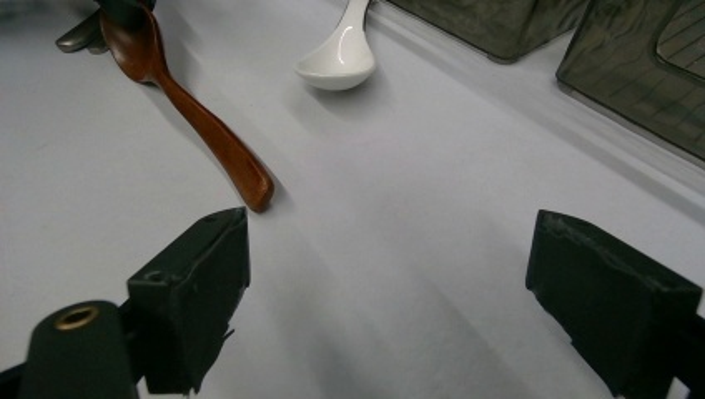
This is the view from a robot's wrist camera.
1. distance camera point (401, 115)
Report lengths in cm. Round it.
19 cm
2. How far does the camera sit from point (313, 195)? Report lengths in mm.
156 mm
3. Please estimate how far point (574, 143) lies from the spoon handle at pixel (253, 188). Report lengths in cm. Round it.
15 cm
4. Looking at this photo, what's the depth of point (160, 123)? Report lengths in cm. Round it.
19 cm
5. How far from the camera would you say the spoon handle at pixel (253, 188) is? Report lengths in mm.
152 mm
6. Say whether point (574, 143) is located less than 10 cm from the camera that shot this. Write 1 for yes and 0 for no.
0
